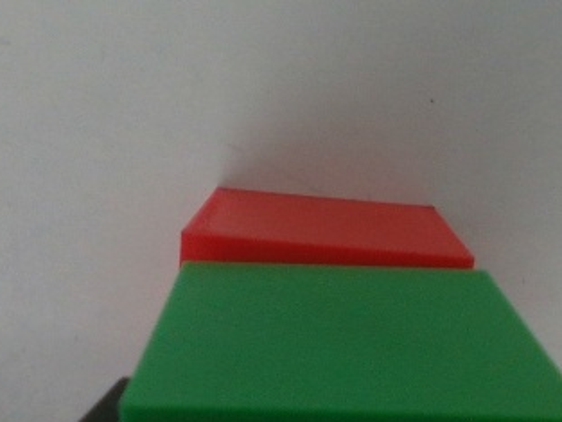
point (54, 340) farther than the green cube at (352, 403) by (centimetres): 10.0
the red cube at (325, 232) depth (from camera) (centimetres): 15.3
point (164, 279) range from camera (centimetres): 18.8
lens-to-point (115, 264) distance (centimetres): 18.8
